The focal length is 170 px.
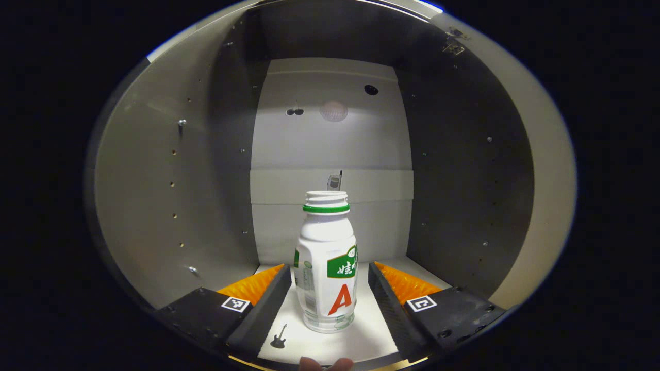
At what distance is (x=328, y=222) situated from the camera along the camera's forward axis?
0.401ft

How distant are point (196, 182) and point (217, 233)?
0.082 meters

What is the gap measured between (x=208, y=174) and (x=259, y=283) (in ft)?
0.483

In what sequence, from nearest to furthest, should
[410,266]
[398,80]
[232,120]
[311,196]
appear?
[311,196]
[232,120]
[410,266]
[398,80]

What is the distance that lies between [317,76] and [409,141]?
0.901 feet

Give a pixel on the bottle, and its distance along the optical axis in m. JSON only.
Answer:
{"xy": [327, 268], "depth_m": 0.111}

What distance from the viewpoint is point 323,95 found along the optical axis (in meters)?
0.304

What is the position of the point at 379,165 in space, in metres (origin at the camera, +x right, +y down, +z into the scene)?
(0.100, -0.050, 0.314)

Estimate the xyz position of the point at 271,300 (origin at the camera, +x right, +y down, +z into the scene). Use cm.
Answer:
(-4.1, 9.2, 8.6)

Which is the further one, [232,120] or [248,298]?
[232,120]

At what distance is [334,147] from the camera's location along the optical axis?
0.304 m

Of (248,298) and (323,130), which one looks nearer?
(248,298)

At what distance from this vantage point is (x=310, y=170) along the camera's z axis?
11.52 inches

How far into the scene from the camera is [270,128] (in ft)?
0.956

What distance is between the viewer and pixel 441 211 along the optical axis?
23.1 cm

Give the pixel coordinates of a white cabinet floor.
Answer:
(376, 330)

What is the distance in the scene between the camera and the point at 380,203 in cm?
31.1

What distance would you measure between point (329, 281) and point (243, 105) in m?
0.311

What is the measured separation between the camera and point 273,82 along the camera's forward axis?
293 mm
